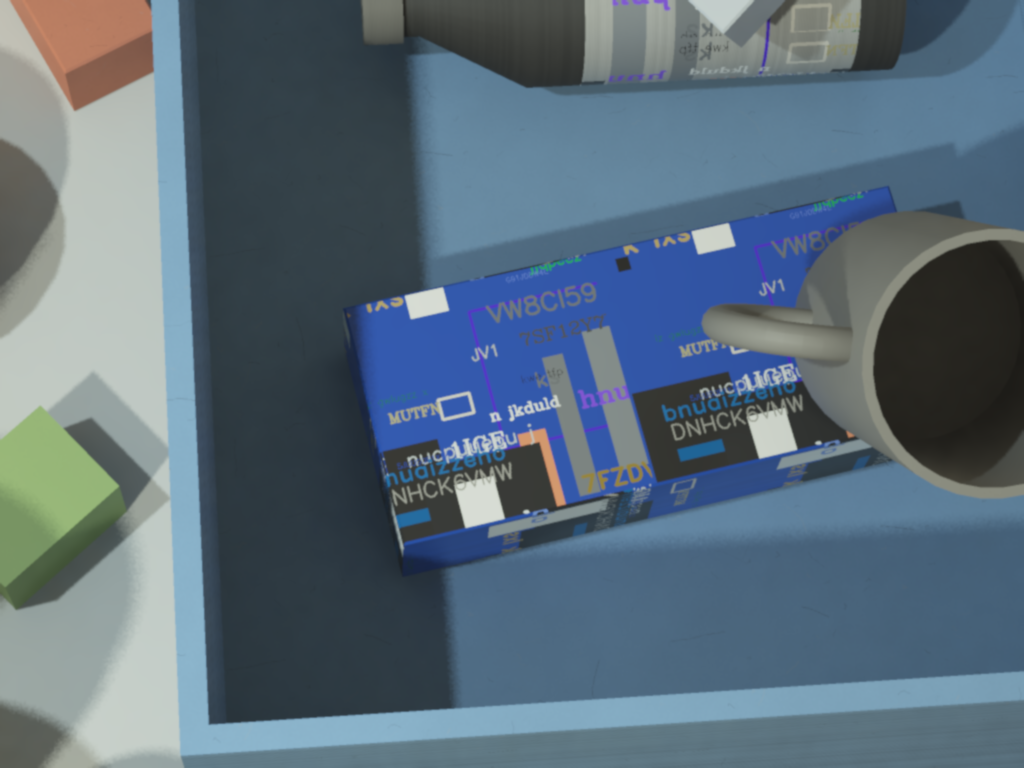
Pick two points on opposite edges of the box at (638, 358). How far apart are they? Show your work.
True size ≈ 8.7 cm
Opposite edges: (613, 248), (673, 512)
Size in the image = sqrt((673 - 613)^2 + (512 - 248)^2) = 271 px
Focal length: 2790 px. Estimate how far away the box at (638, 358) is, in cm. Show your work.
Distance from the camera = focal length * true size / size in the image = 2790 * 8.7 / 271 = 89.6 cm
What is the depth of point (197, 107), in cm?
92.2
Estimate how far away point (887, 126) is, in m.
0.948
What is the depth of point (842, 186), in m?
0.940
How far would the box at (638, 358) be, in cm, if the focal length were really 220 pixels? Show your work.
Distance from the camera = focal length * true size / size in the image = 220 * 8.7 / 271 = 7.1 cm
